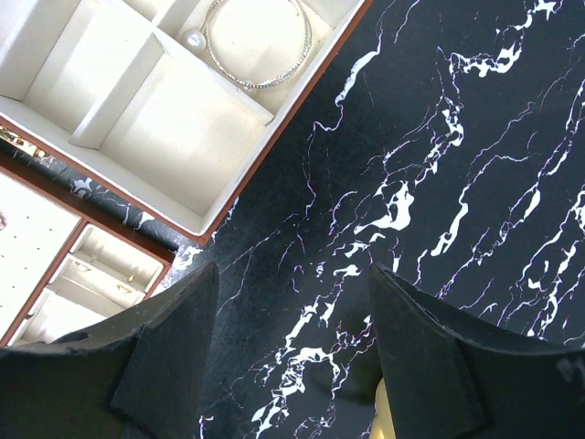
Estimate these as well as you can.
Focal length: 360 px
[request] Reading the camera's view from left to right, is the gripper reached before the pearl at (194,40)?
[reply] No.
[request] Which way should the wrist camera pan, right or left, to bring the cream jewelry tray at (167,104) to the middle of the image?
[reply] Left.
